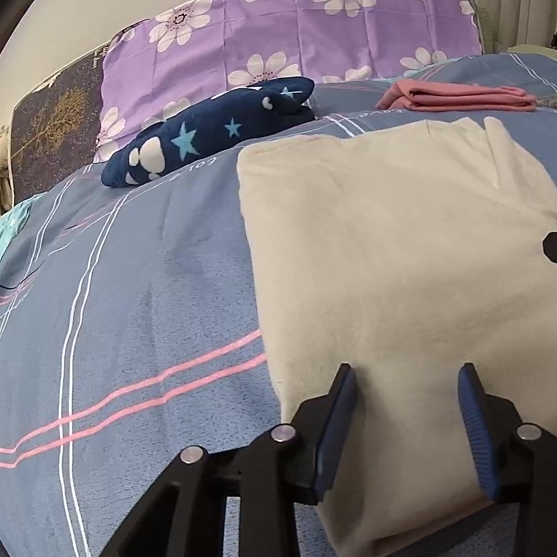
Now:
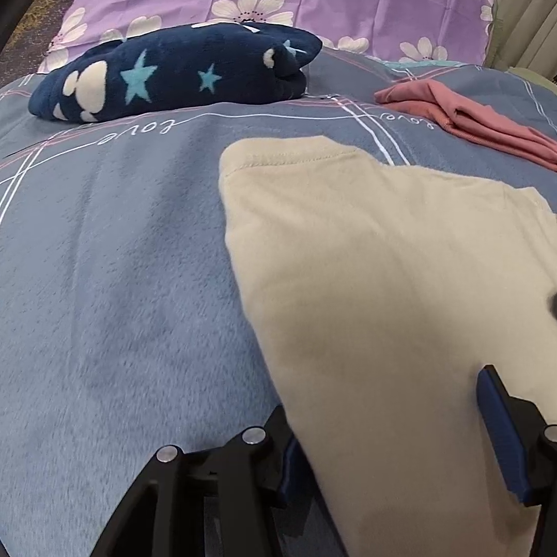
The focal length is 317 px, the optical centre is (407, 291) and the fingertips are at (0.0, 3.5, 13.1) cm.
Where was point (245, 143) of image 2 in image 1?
[246, 149]
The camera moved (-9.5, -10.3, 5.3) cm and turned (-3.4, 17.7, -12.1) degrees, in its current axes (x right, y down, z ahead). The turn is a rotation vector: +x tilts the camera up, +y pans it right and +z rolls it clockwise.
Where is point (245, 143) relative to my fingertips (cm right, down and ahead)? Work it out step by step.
Match in image 1: (246, 149)
Lens distortion: too large to triangulate
Depth ≈ 13.0 cm
Right of the camera ≈ -8.1 cm
Down from the camera ≈ -7.3 cm
Offset = (right, down, depth) − fingertips = (-8.1, -7.3, 13.0) − (0.0, 3.5, 13.1) = (-8.1, -10.8, -0.1) cm
Between the fingers? no
